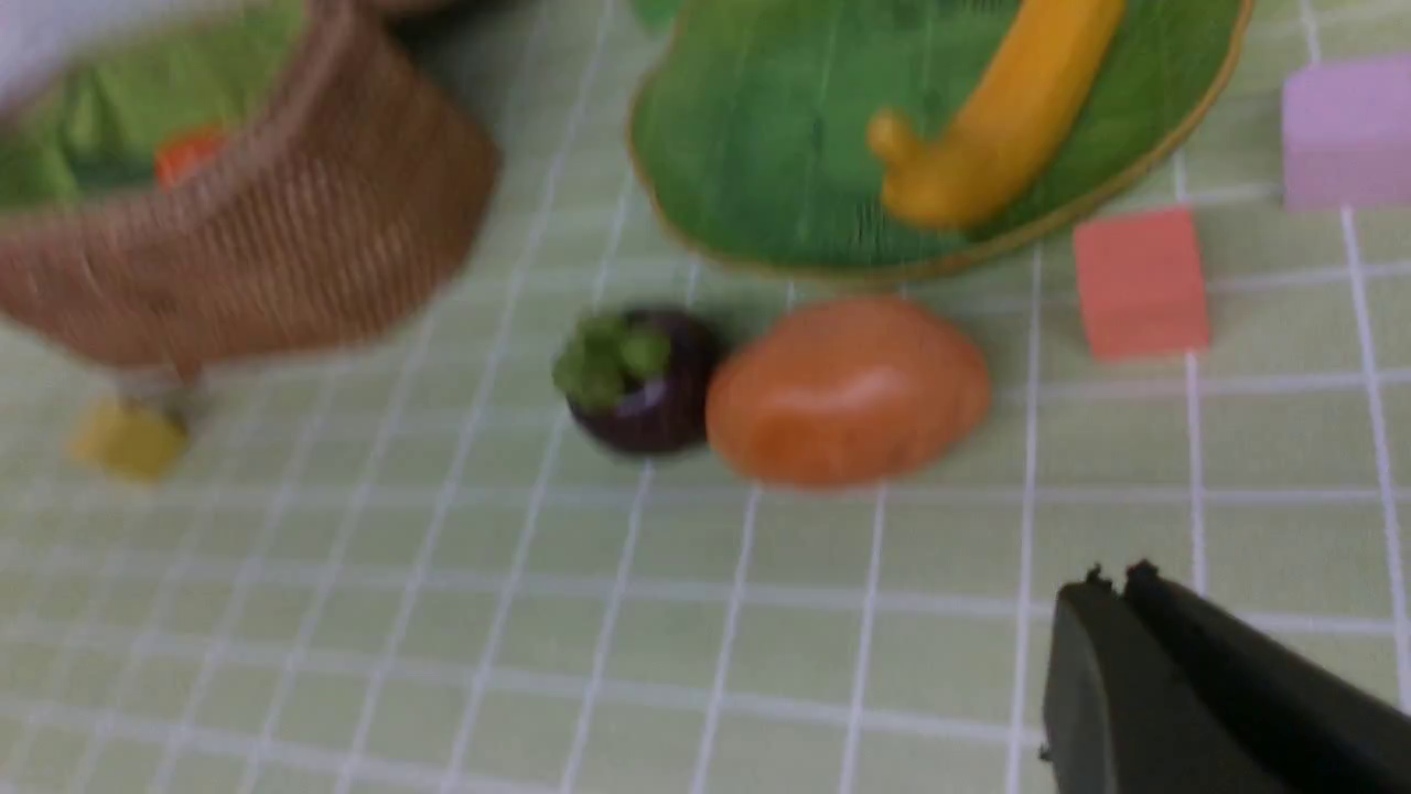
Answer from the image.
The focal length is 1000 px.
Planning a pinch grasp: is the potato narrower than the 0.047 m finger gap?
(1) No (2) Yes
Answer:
1
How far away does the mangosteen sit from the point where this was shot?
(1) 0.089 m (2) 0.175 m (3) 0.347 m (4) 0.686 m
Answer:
3
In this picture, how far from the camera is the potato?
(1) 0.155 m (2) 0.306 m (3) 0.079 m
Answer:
2
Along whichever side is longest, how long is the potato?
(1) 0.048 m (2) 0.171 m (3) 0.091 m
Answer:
3
